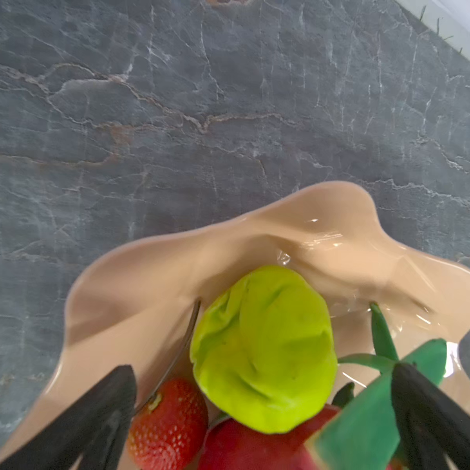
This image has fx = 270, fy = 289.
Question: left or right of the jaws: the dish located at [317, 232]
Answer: right

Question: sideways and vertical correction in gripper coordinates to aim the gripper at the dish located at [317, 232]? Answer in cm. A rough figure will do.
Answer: 3cm to the right, 3cm up

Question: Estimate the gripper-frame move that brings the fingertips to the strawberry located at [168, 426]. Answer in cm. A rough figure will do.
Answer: 4cm to the left, 5cm down, 1cm forward

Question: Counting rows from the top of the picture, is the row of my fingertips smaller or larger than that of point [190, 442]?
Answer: smaller

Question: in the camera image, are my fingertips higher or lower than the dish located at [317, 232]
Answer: lower

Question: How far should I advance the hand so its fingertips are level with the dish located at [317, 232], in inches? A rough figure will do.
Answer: roughly 2in

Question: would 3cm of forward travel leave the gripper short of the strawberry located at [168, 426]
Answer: no

